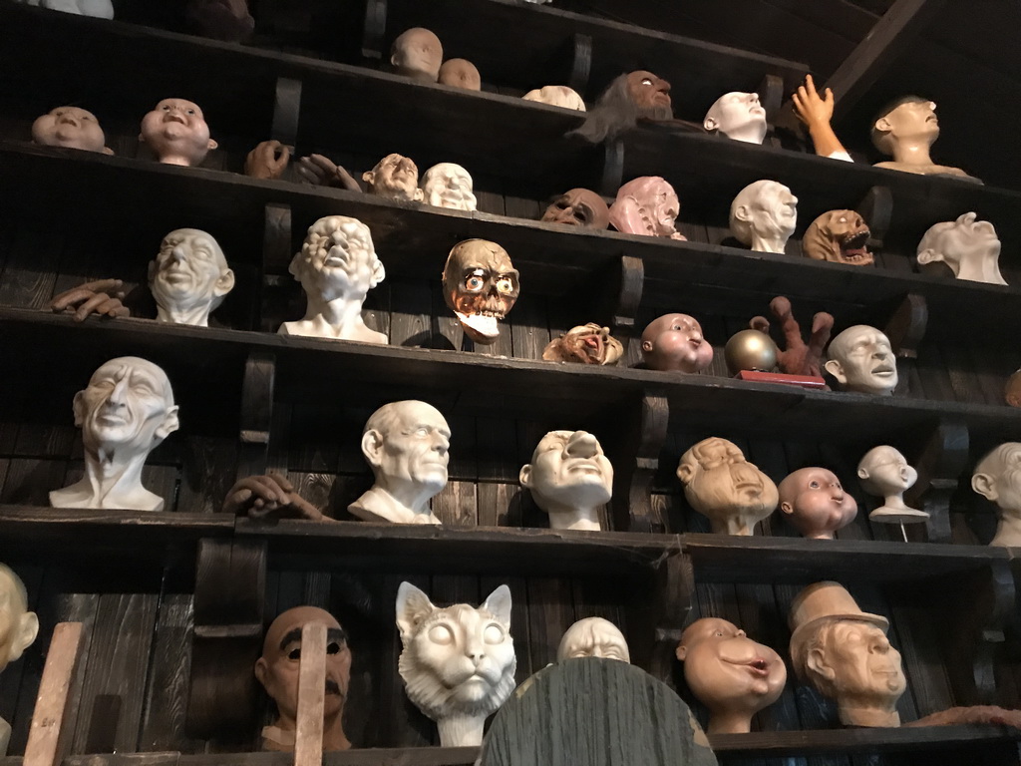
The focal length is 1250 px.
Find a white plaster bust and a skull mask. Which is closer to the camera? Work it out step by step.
White plaster bust: pixel (120, 434), depth ~ 268.2 cm
Skull mask: pixel (480, 287), depth ~ 308.7 cm
Compare the depths: 268.2 < 308.7
Closer to the camera: white plaster bust
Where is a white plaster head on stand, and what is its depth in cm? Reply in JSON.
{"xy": [456, 660], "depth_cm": 268.5}
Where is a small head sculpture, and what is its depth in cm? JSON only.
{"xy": [846, 654], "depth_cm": 294.1}
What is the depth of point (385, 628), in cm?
292.1
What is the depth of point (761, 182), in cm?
357.6
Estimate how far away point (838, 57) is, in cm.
400.6
